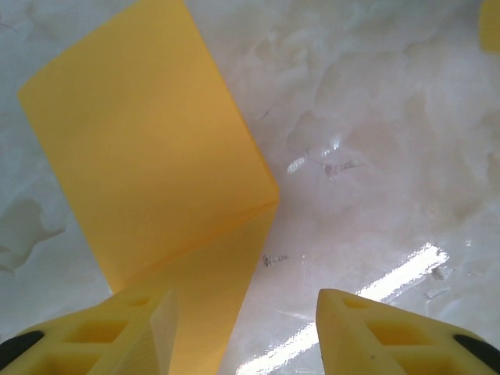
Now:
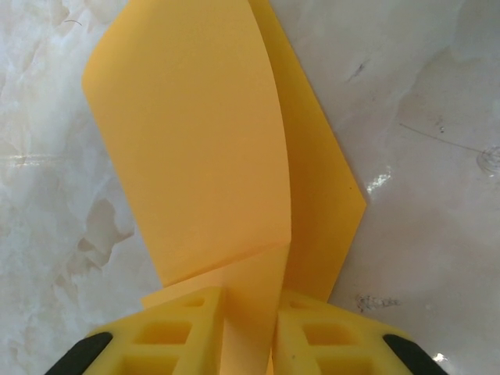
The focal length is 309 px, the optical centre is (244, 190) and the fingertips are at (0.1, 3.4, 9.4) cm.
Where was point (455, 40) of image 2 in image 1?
[314, 106]
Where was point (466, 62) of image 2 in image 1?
[319, 118]
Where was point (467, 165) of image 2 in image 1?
[321, 172]
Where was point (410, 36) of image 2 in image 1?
[292, 100]
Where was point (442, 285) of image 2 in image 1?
[310, 242]
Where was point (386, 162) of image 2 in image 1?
[281, 169]
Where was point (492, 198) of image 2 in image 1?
[332, 190]
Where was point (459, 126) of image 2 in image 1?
[317, 151]
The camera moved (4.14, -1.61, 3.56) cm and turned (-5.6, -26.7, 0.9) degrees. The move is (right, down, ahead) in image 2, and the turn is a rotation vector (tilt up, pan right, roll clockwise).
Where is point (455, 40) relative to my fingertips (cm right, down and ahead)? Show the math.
Match in image 1: (314, 106)
Lens distortion: small
Corrected for the turn = (314, 106) rotated by (5.6, 26.7, -0.9) degrees = (503, 41)
Disparity in x = 503 − 455 = 48 px
Pixels from centre = 503 − 244 = 259 px
Depth = (focal length × move right − pixels from centre × move ahead) / disparity = (309 × 4.14 − 259 × 3.56) / 48 = (1279.26 − 922.04) / 48 = 357.22 / 48 = 7.4 cm
Right of the camera = (x − centre x) × depth / focal length = (455 − 244) × 7.4 / 309 = 5.1 cm
Down from the camera = (y − centre y) × depth / focal length = (40 − 190) × 7.4 / 309 = -3.6 cm
From the fingertips = (right, down, depth) − fingertips = (5.1, -3.6, 7.4) − (0.1, 3.4, 9.4) = (5.0, -7.0, -2.0) cm
Between the fingers? no
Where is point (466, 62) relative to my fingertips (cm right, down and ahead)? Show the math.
Match in image 1: (319, 118)
Lens distortion: small
Corrected for the turn = (319, 118) rotated by (5.6, 26.7, -0.9) degrees = (511, 56)
Disparity in x = 511 − 466 = 45 px
Pixels from centre = 511 − 244 = 267 px
Depth = (focal length × move right − pixels from centre × move ahead) / disparity = (309 × 4.14 − 267 × 3.56) / 45 = (1279.26 − 950.52) / 45 = 328.74 / 45 = 7.3 cm
Right of the camera = (x − centre x) × depth / focal length = (466 − 244) × 7.3 / 309 = 5.2 cm
Down from the camera = (y − centre y) × depth / focal length = (62 − 190) × 7.3 / 309 = -3.0 cm
From the fingertips = (right, down, depth) − fingertips = (5.2, -3.0, 7.3) − (0.1, 3.4, 9.4) = (5.1, -6.4, -2.1) cm
Between the fingers? no
